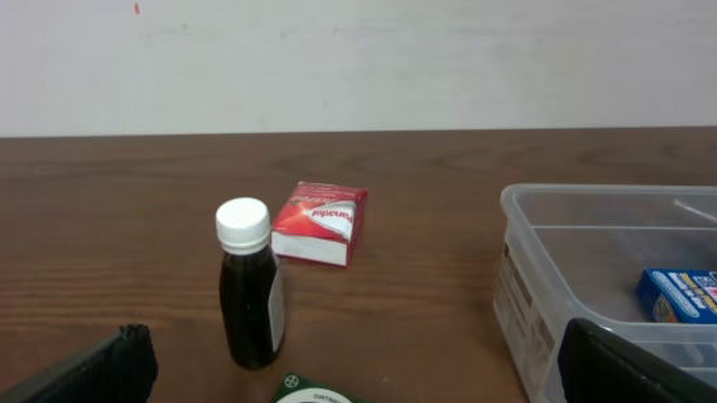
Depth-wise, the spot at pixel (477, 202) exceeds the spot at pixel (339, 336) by 6.3 inches.
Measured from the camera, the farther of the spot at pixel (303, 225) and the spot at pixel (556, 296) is the spot at pixel (303, 225).
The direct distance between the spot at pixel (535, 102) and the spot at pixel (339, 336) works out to 18.7 inches.
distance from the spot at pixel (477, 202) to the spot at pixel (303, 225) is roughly 8.1 inches
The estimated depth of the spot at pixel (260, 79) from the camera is 22.3 inches.
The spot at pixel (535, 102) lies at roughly 24.4 inches from the camera.
